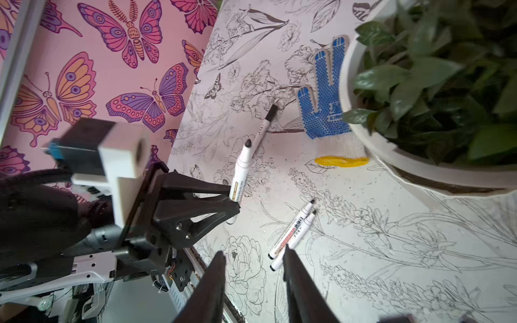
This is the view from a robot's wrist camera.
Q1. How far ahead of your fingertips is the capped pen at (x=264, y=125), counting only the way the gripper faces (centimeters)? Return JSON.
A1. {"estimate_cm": 31.7}

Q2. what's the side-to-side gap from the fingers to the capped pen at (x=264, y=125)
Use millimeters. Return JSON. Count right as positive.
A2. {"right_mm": 28}

